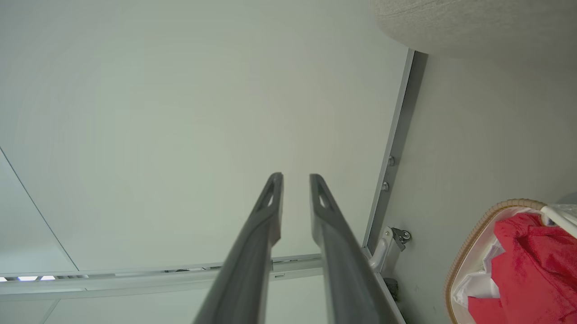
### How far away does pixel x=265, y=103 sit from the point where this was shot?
about 63.7 cm

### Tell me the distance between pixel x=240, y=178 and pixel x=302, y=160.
about 21.6 cm

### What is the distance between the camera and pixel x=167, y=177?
about 69.4 cm

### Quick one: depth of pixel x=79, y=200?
about 68.8 cm

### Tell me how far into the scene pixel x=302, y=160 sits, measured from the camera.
about 73.3 cm

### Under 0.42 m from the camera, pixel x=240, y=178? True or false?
false

